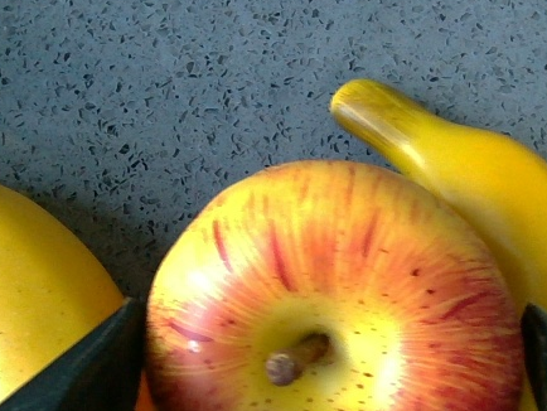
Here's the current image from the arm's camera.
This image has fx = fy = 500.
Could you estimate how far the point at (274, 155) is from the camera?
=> 0.150 m
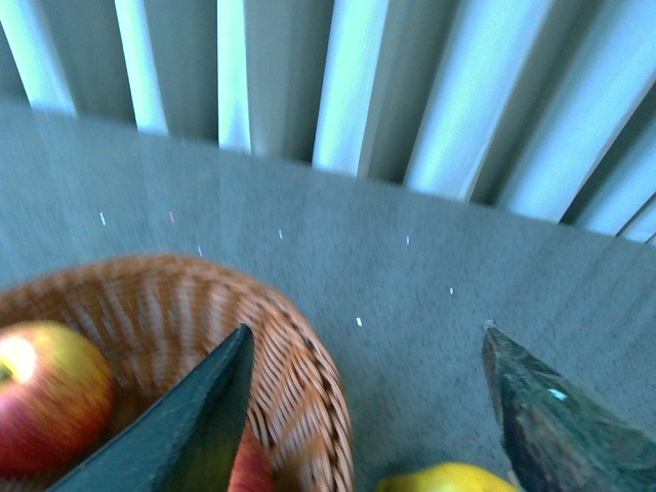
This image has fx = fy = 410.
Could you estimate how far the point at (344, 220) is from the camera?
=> 0.474 m
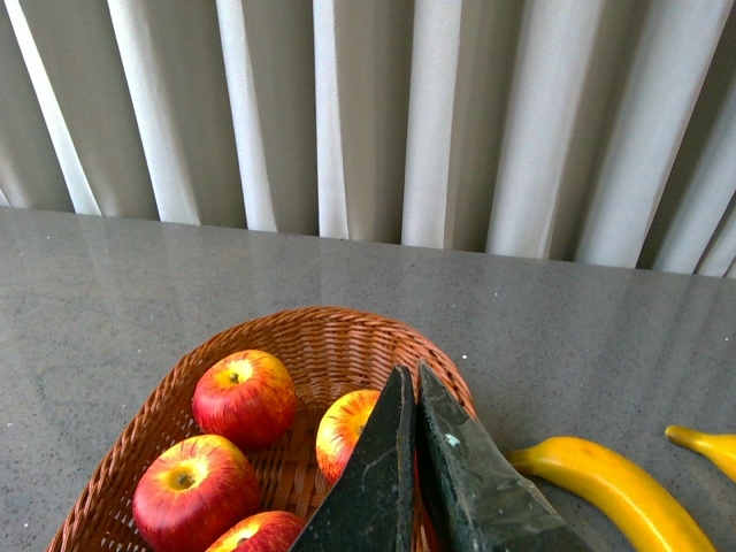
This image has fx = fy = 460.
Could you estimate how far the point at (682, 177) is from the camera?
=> 0.592 m
